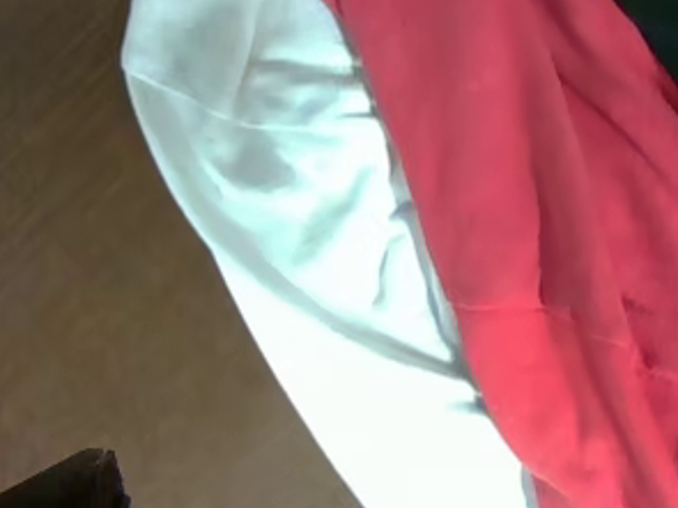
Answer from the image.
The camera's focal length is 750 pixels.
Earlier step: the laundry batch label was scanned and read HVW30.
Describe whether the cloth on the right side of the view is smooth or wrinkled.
The cloth on the right is wrinkled, with loose creases.
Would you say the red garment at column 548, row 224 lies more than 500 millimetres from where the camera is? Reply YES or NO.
NO
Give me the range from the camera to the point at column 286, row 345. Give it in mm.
259
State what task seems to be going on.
Handling or sorting cloth items
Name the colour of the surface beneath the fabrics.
The surface beneath the fabrics is brown.
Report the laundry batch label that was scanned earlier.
HVW30
